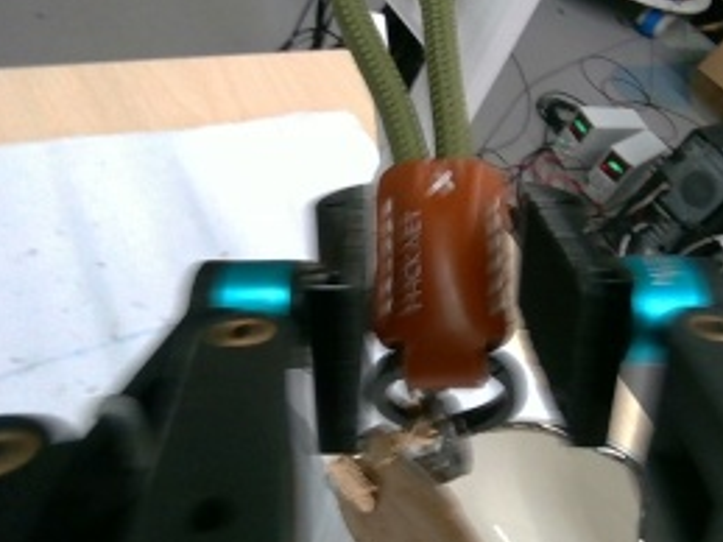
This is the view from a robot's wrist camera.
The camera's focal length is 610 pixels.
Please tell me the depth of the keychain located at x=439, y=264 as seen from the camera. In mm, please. 102 millimetres
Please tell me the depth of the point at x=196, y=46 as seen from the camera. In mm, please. 1534 millimetres
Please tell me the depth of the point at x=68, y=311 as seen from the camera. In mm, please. 289 millimetres
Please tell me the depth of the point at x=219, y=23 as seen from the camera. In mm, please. 1617 millimetres
